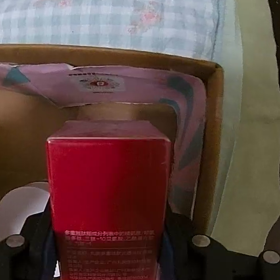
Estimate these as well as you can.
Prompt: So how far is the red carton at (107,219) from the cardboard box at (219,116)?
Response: 6.3 centimeters.

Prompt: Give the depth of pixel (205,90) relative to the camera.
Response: 10.9 centimeters.

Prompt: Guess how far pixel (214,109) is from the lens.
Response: 10.4 centimeters.

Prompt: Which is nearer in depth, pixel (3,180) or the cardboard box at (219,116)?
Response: The cardboard box at (219,116).

